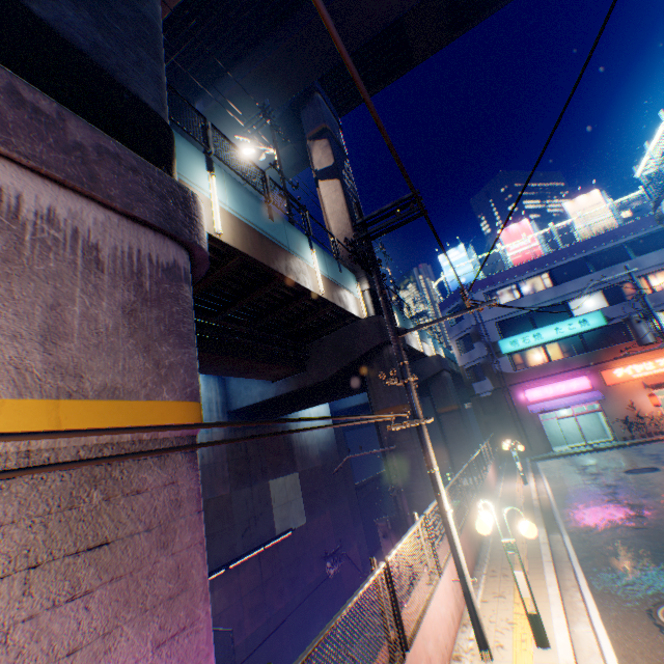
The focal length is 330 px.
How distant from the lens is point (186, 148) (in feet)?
26.7

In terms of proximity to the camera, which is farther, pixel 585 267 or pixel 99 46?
pixel 585 267

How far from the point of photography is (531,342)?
2833 cm

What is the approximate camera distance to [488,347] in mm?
29984

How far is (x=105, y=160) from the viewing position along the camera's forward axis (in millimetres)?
4973

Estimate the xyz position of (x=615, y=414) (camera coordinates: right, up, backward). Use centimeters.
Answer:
(2149, -625, -2514)

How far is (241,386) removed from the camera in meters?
18.3

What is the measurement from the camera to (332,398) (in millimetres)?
17703

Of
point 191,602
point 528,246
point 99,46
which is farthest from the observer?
point 528,246

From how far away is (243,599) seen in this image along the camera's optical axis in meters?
15.3

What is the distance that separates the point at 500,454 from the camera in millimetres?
29125

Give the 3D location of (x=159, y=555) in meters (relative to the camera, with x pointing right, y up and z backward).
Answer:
(-2.04, -2.64, -3.92)

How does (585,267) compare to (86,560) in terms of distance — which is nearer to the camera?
(86,560)

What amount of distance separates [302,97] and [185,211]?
19.1 meters

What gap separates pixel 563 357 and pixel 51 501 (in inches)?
1296

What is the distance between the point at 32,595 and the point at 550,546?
12.6 metres

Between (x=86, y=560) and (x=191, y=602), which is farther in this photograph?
(x=191, y=602)

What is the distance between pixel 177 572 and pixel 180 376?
2.47m

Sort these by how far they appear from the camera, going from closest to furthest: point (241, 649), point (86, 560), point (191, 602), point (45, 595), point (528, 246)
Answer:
point (45, 595)
point (86, 560)
point (191, 602)
point (241, 649)
point (528, 246)

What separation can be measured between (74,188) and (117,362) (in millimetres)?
2431

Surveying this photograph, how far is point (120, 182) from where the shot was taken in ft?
16.7

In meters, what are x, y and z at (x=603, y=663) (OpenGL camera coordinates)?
(4.48, -5.47, -5.48)

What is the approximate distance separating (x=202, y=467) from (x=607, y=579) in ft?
49.0
